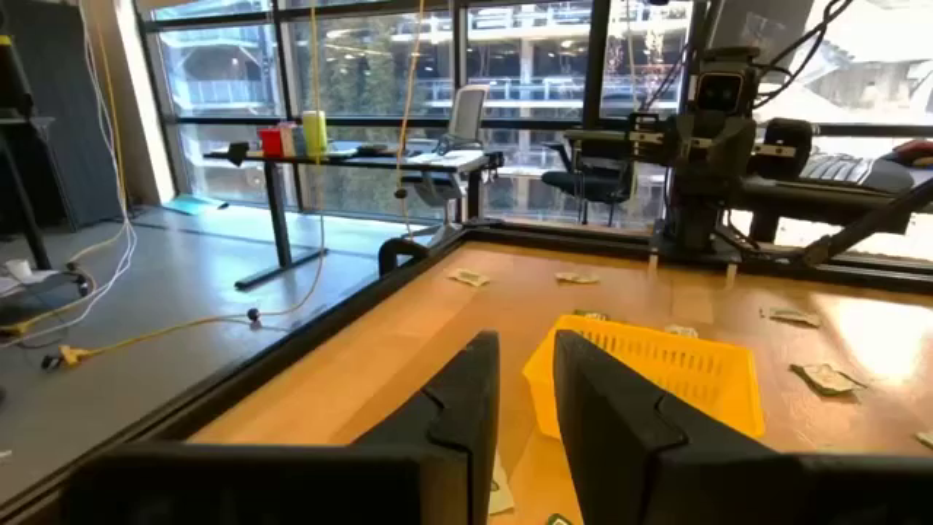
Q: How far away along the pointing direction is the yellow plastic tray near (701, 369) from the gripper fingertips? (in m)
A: 0.235 meters
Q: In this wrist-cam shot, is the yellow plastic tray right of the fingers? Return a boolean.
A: true
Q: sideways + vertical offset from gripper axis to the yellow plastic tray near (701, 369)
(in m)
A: right by 0.177 meters and down by 0.154 meters
